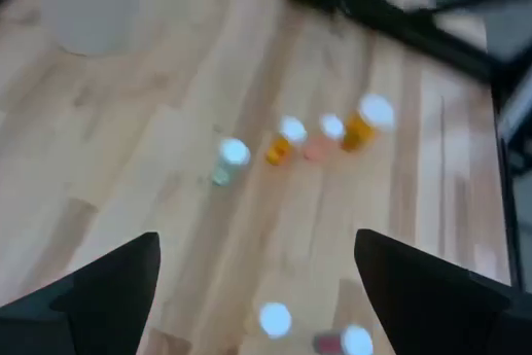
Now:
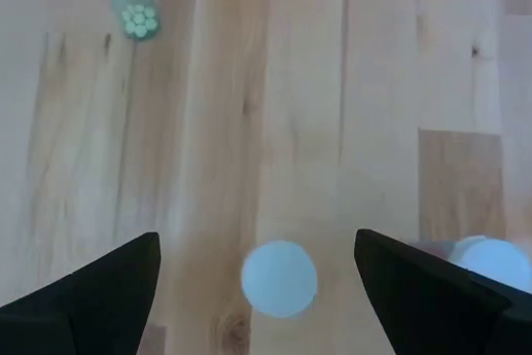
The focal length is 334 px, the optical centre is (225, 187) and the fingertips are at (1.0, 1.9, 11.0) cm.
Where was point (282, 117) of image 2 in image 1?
[280, 250]
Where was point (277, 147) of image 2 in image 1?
[275, 264]
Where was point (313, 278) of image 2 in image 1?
[290, 323]
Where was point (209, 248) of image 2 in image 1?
[227, 308]
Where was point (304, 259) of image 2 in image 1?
[287, 314]
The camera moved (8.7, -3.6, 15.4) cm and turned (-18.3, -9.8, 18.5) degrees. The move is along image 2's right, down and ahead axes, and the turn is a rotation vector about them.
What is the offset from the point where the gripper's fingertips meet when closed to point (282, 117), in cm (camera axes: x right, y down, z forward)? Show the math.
In image 1: (280, 250)
Lens distortion: small
With the camera's turn undone = (280, 250) rotated by (18.3, 9.8, -18.5) degrees = (341, 113)
Disparity in x = 341 - 282 = 59 px
Pixels from centre = 341 - 225 = 116 px
Depth = (focal length * move right - pixels from centre * move ahead) / disparity = (334 * 8.7 - 116 * 15.4) / 59 = (2905.8 - 1786.4) / 59 = 1119.4 / 59 = 19.0 cm
Right of the camera = (x - centre x) * depth / focal length = (282 - 225) * 19.0 / 334 = 3.2 cm
Down from the camera = (y - centre y) * depth / focal length = (117 - 187) * 19.0 / 334 = -4.0 cm
Offset = (right, down, depth) - fingertips = (3.2, -4.0, 19.0) - (1.0, 1.9, 11.0) = (2.2, -5.9, 8.0) cm
Between the fingers? no
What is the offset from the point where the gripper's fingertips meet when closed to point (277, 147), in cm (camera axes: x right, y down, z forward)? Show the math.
In image 1: (275, 264)
Lens distortion: small
With the camera's turn undone = (275, 264) rotated by (18.3, 9.8, -18.5) degrees = (339, 129)
Disparity in x = 339 - 277 = 62 px
Pixels from centre = 339 - 225 = 114 px
Depth = (focal length * move right - pixels from centre * move ahead) / disparity = (334 * 8.7 - 114 * 15.4) / 62 = (2905.8 - 1755.6) / 62 = 1150.2 / 62 = 18.6 cm
Right of the camera = (x - centre x) * depth / focal length = (277 - 225) * 18.6 / 334 = 2.9 cm
Down from the camera = (y - centre y) * depth / focal length = (147 - 187) * 18.6 / 334 = -2.2 cm
Offset = (right, down, depth) - fingertips = (2.9, -2.2, 18.6) - (1.0, 1.9, 11.0) = (1.9, -4.1, 7.6) cm
Between the fingers? no
